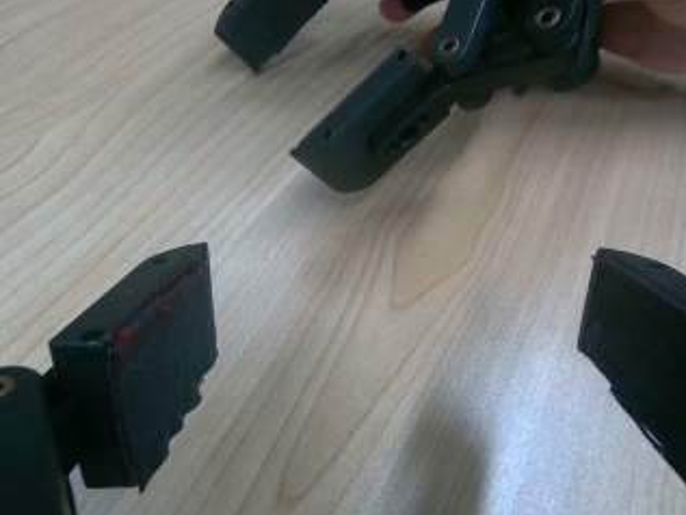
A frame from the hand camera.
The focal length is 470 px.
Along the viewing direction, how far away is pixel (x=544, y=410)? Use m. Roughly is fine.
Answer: Seen from the camera, pixel (x=544, y=410) lies at a depth of 0.12 m.
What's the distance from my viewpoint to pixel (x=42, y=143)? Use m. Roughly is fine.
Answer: The photo places pixel (x=42, y=143) at a depth of 0.16 m.
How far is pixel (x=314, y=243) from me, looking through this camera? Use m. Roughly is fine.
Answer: Pixel (x=314, y=243) appears at a camera distance of 0.15 m.
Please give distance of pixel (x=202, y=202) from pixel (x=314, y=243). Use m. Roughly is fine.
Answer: Measured point to point, pixel (x=202, y=202) and pixel (x=314, y=243) are 0.04 m apart.
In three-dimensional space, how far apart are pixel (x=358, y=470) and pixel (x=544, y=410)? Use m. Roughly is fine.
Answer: The distance separating pixel (x=358, y=470) and pixel (x=544, y=410) is roughly 0.05 m.
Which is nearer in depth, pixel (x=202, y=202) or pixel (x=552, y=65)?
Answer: Measured from the camera, the closer of pixel (x=202, y=202) and pixel (x=552, y=65) is pixel (x=552, y=65).
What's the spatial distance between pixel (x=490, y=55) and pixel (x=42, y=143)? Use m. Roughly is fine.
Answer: The distance separating pixel (x=490, y=55) and pixel (x=42, y=143) is roughly 0.14 m.
